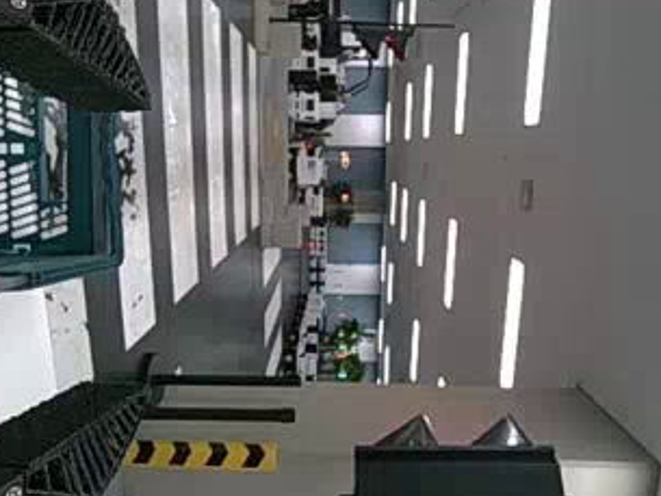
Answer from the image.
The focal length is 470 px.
What's farther from the viewpoint: point x=638, y=423 or point x=503, y=367?
That's point x=503, y=367.

Kindly provide the distance between point x=480, y=468 and point x=514, y=53. (in feet)
Straight line: 12.9 ft.

Distance, point x=59, y=258 to point x=638, y=423? (in feet)
Roughly 9.7 ft in a straight line.

Range to point x=480, y=468? (in feet)
It's about 5.4 ft away.

